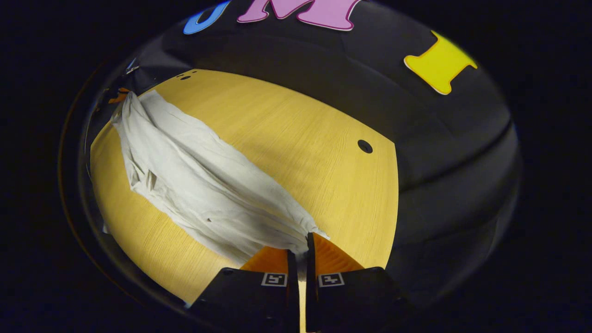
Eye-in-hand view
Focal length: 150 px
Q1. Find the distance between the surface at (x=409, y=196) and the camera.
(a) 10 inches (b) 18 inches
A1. b

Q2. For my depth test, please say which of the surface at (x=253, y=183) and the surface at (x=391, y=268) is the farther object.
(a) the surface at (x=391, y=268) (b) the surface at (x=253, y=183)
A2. a

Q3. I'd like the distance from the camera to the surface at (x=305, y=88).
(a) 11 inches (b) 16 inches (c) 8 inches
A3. b

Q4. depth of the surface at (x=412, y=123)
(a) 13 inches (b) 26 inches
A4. a

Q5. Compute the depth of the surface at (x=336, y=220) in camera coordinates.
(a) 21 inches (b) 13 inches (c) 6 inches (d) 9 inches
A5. d

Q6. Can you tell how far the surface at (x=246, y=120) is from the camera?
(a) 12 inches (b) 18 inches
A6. a

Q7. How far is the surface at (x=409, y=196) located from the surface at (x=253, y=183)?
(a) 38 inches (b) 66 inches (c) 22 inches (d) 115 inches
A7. c

